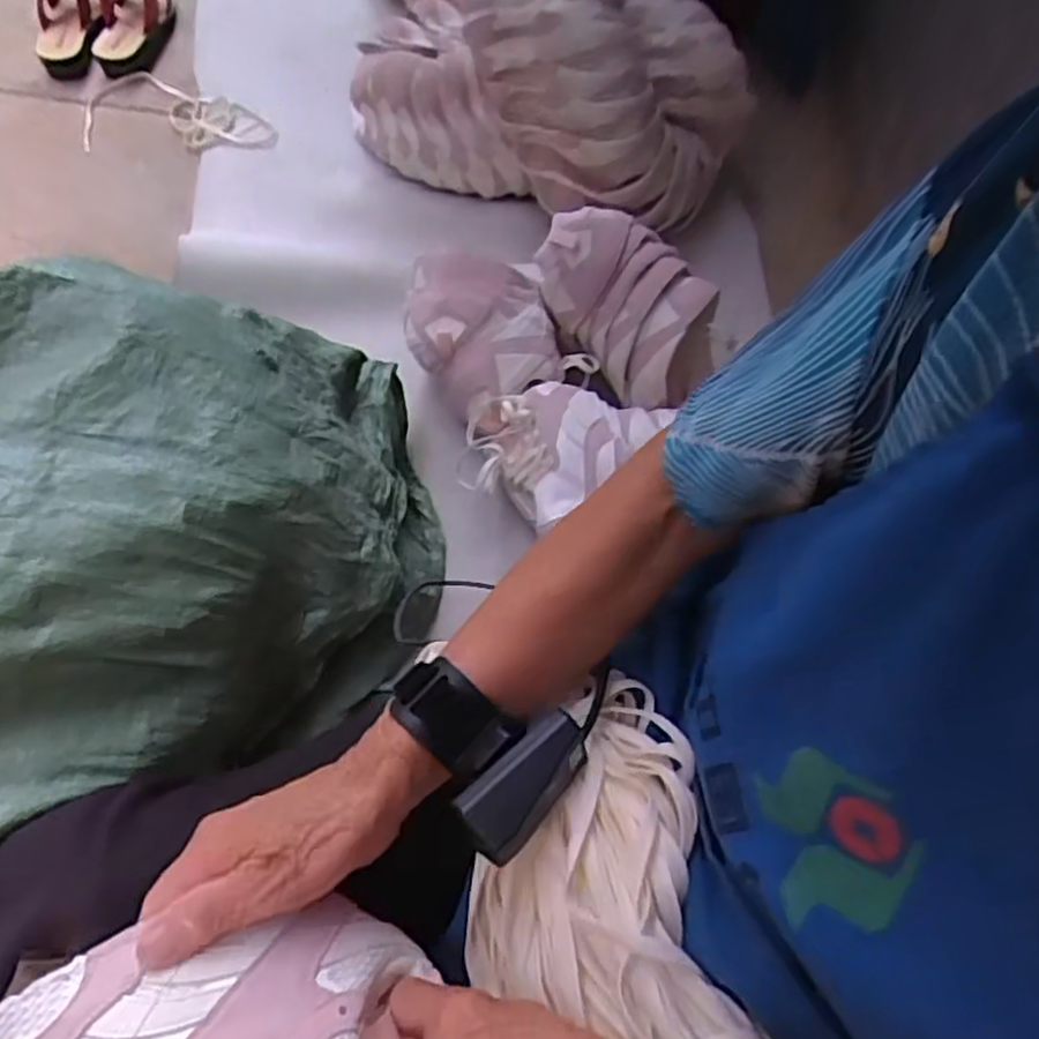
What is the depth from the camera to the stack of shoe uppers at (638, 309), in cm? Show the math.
Edge pixels: (552, 218), (712, 369)
Actual size across the line of sight ~ 25.4 cm
Size in the image = sqrt((712 - 552)**2 + (369 - 218)**2) = 220 px
Focal length ~ 800 px
Depth = focal length * actual size / size in the image = 800 * 25.4 / 220 = 92.4 cm
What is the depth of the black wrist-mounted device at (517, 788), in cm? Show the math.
Edge pixels: (470, 839), (581, 728)
Actual size across the line of sight ~ 7.2 cm
Size in the image = sqrt((581 - 470)**2 + (839 - 728)**2) = 157 px
Depth = focal length * actual size / size in the image = 800 * 7.2 / 157 = 36.7 cm
